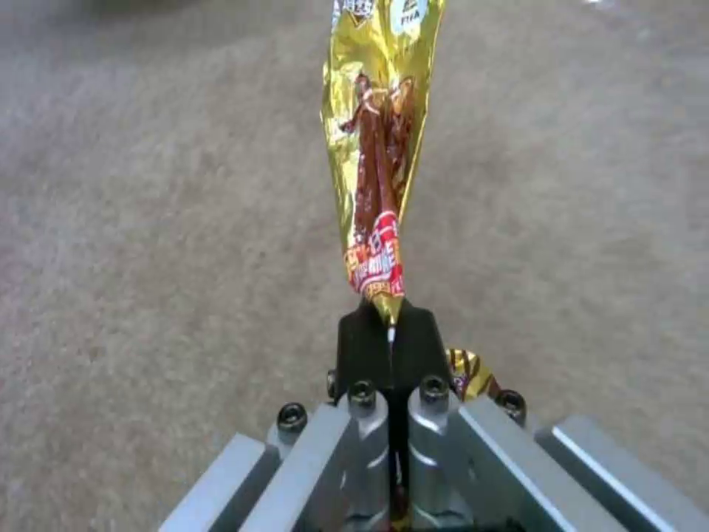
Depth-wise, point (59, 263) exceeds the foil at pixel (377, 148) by 8.1 cm.
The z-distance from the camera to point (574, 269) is 21.9 cm.
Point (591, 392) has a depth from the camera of 18.2 cm.
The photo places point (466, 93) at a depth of 30.8 cm.
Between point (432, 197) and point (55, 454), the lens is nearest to point (55, 454).
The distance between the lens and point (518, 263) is 22.1 cm.
